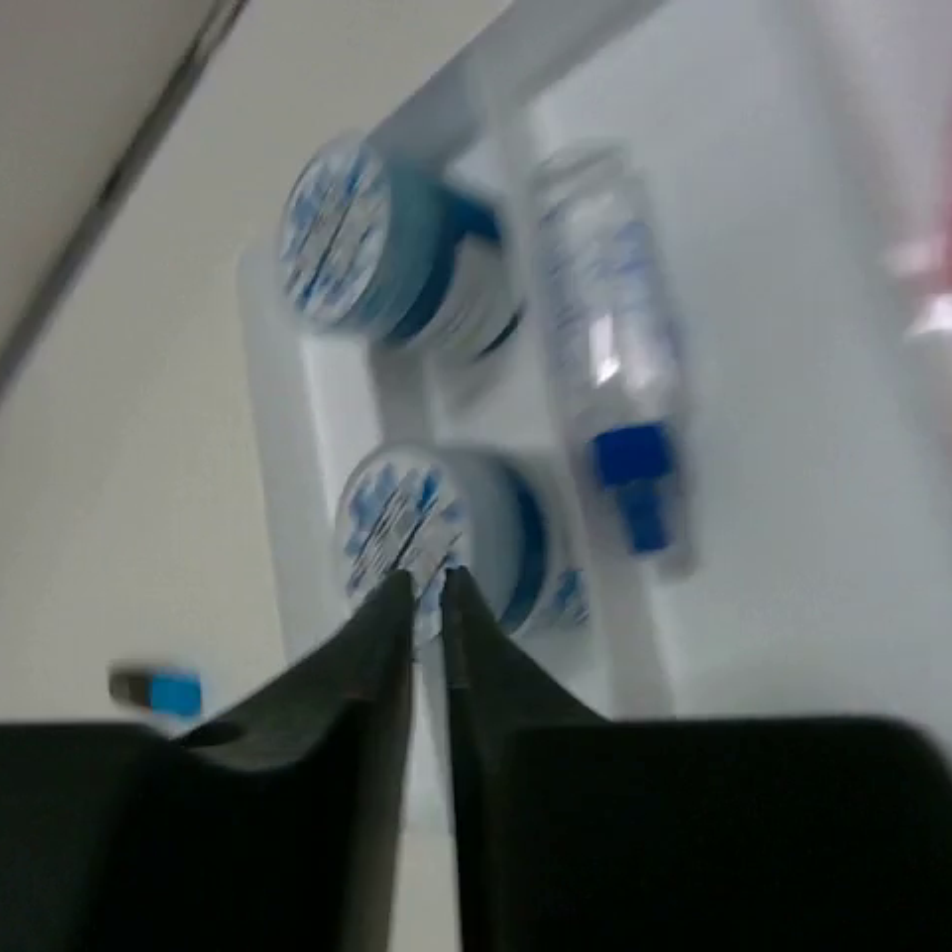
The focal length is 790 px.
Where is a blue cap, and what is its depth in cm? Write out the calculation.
Pixel: (633, 455)
Endpoints: (629, 428), (647, 551)
Size in pixels = √((647 − 629)² + (551 − 428)²) = 124 px
Actual size ≈ 3.8 cm
Distance = focal length × actual size / size in pixels = 790 × 3.8 / 124 = 24.2 cm
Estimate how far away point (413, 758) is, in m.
0.040
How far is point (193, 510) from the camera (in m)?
0.464
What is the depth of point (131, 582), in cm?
52.0
